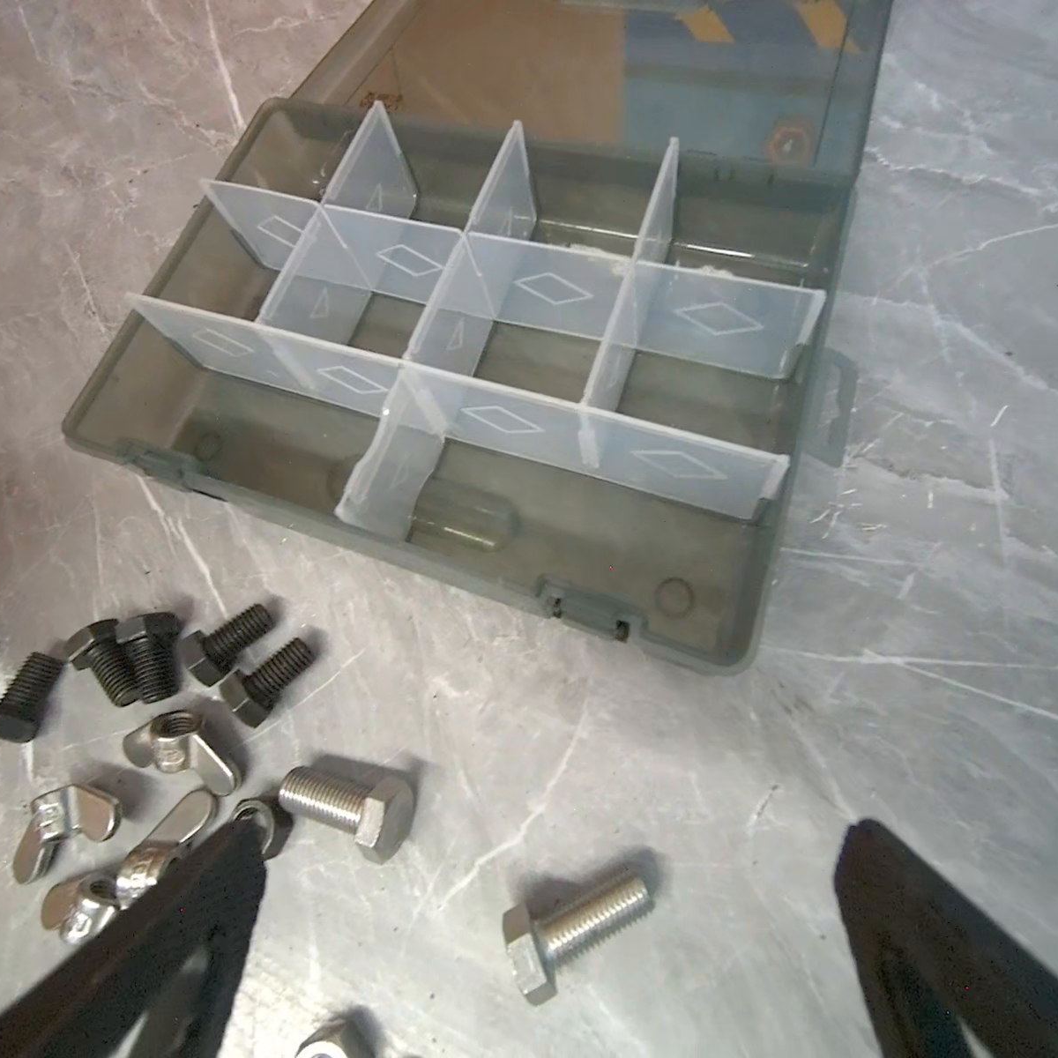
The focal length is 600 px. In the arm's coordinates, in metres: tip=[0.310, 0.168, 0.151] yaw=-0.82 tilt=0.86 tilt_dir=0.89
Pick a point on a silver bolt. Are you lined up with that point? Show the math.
Silver bolt: at (576, 920)
Going straight down, the gripper lands at: (603, 804)
Offset right in the picture ≈ -0.009 m
Offset up in the picture ≈ -0.033 m
Picture right, in the arm's axes = (cos(yaw), sin(yaw)) = (cos(-0.82), sin(-0.82)) = (0.682, -0.731)
Picture up, in the arm's axes = (-sin(yaw), cos(yaw)) = (0.731, 0.682)
Move = offset right · picture right + offset up · picture up = -0.009 · (0.682, -0.731) + (-0.033) · (0.731, 0.682) = (-0.030, -0.016) m
Goal = tip + move = (0.310, 0.168) + (-0.030, -0.016) = (0.280, 0.152) m
Length of the move = √((-0.030)² + (-0.016)²) = 0.034 m
Lined up (within 0.02 m)? 0.034 ≥ 0.02, so no
